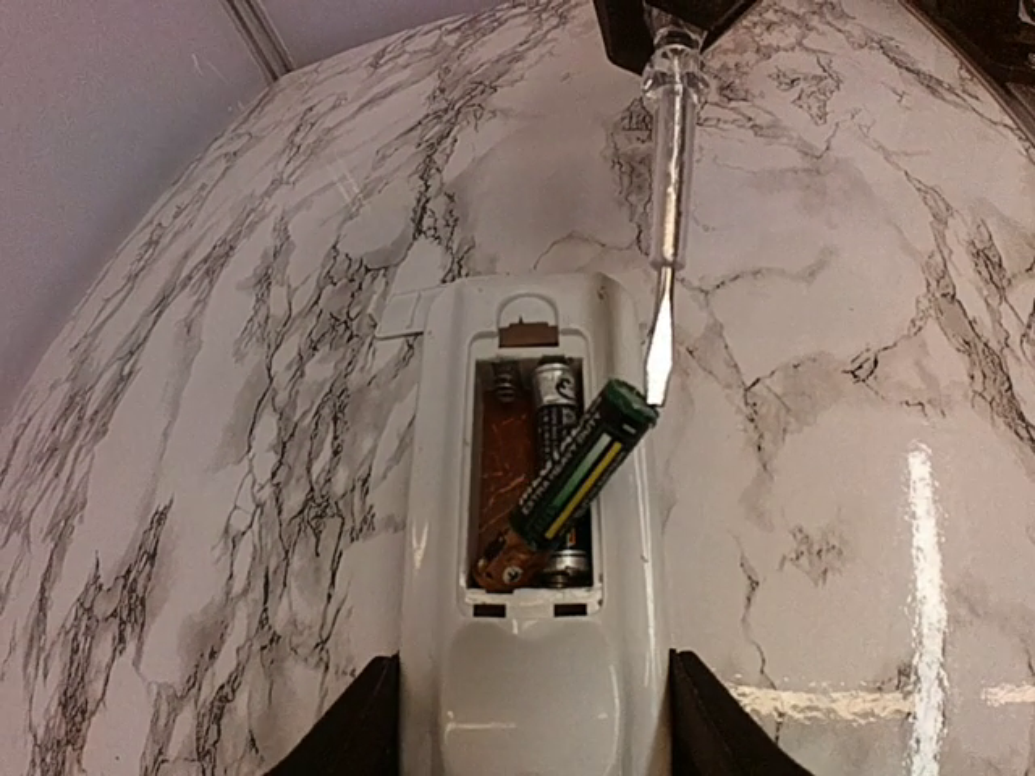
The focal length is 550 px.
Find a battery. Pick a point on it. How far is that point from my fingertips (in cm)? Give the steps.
Where the fingertips would meet: at (533, 683), depth ≈ 9.3 cm
Battery: at (620, 416), depth ≈ 8.4 cm
Forward = object depth - fingertip depth = 8.4 - 9.3 = -0.9 cm
Right of the fingertips ≈ 1.3 cm
Down from the fingertips ≈ -5.1 cm
Distance = sqrt(forward^2 + right^2 + down^2) = sqrt((-0.9)^2 + 1.3^2 + (-5.1)^2) = 5.3 cm
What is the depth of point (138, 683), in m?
0.150
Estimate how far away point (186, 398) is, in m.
0.232
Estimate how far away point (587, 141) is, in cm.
25.0
